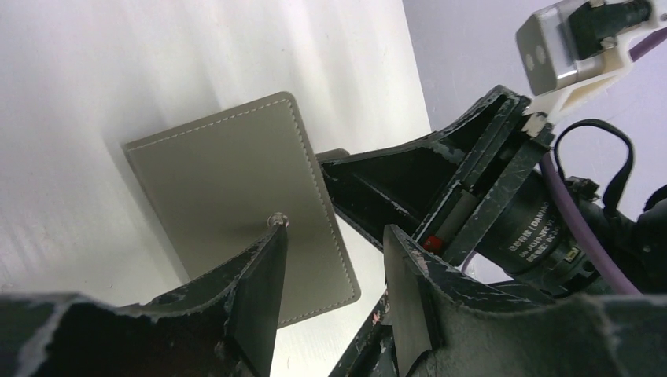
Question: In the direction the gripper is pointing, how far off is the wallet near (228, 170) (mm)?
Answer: 13 millimetres more.

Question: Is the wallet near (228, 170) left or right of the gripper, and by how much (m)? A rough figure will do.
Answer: Roughly 0.04 metres left for the wallet near (228, 170).

